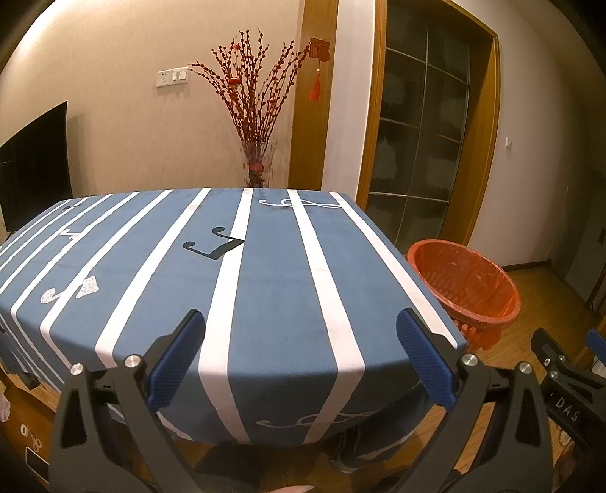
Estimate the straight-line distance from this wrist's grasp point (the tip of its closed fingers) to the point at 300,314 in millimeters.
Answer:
136

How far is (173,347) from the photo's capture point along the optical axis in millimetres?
76

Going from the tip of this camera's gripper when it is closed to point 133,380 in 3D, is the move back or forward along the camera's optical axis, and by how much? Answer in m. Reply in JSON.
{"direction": "back", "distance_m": 0.079}

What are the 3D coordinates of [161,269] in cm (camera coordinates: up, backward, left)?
(-3.1, -30.1, 20.7)

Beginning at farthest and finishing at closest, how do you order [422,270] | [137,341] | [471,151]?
[471,151] > [422,270] > [137,341]

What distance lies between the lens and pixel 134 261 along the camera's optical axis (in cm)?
30.5

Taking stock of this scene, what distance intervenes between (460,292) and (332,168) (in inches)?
32.23

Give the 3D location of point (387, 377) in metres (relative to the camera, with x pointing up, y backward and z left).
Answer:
(-0.141, -0.215, -0.094)

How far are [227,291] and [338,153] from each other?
964 millimetres

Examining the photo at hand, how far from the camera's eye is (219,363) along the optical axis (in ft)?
0.620

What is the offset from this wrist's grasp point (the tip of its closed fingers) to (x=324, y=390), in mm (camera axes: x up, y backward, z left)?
(-110, -76, -23)

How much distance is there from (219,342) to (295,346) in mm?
77

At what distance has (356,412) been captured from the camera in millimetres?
260

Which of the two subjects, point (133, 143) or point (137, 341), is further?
point (133, 143)

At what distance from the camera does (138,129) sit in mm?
831

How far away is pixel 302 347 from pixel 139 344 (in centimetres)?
17.4

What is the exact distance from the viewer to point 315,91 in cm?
47.5

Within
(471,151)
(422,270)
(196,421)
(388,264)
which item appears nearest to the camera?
(196,421)

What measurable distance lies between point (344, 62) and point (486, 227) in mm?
1609

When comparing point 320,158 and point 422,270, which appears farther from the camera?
point 320,158

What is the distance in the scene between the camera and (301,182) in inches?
42.80

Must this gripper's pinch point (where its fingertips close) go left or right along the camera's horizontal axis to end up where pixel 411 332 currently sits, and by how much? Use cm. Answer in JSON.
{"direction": "right", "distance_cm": 5.1}

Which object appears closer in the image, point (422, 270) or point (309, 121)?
point (422, 270)

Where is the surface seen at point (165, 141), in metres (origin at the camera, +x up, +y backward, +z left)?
(0.514, -0.897, 0.656)

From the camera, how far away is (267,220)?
48.1cm

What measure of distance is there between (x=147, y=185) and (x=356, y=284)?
1.157 metres

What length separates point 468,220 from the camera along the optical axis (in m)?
1.378
